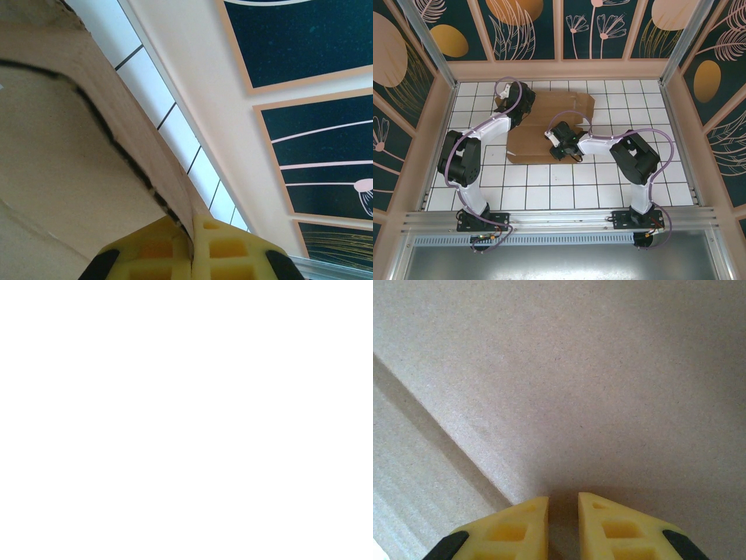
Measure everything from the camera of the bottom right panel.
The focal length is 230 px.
[request] What depth does the camera see the bare paper box at column 594, row 385 at, in m? Leave out the unit.
[reply] 0.096
[request] Please identify which of pixel column 397, row 422 and pixel column 663, row 529 is nearest the camera.
[reply] pixel column 663, row 529
[request] camera to pixel column 431, row 346 distance pls
Give it in m. Leave out the unit.
[reply] 0.105
[request] Please tell me the depth of pixel column 689, row 471 as seen from the camera. Give it in m. Leave out the unit.
[reply] 0.091
[request] So how far is the bare paper box at column 594, row 385 from pixel column 627, row 451, in m? Leave out the unit.
[reply] 0.031
[request] Calculate the distance from pixel column 689, row 471 to pixel column 431, row 346. Give it in m. Leave out the unit.
[reply] 0.124
